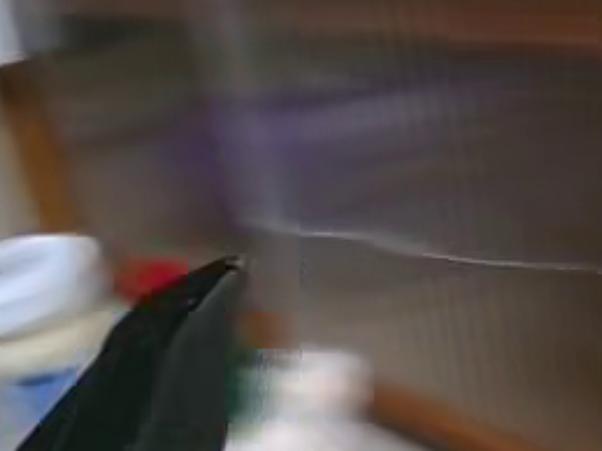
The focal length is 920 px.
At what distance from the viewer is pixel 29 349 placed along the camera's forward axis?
287 mm

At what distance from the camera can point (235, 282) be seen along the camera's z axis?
0.105m

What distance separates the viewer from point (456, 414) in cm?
29.0

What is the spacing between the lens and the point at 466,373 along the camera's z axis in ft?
0.911

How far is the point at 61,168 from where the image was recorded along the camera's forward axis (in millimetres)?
458
